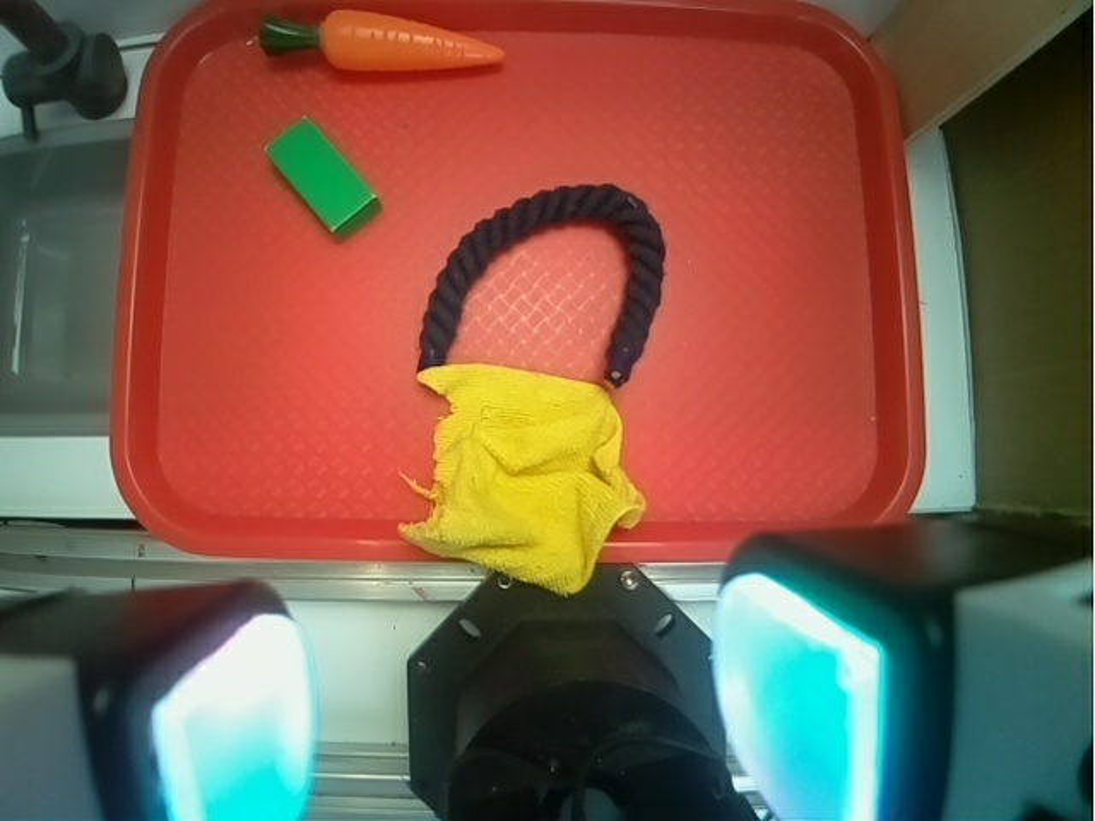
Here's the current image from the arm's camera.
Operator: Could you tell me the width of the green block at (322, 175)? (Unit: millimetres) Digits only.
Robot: 30
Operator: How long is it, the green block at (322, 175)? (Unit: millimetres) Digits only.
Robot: 63
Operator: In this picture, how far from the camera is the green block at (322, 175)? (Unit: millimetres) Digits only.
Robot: 276
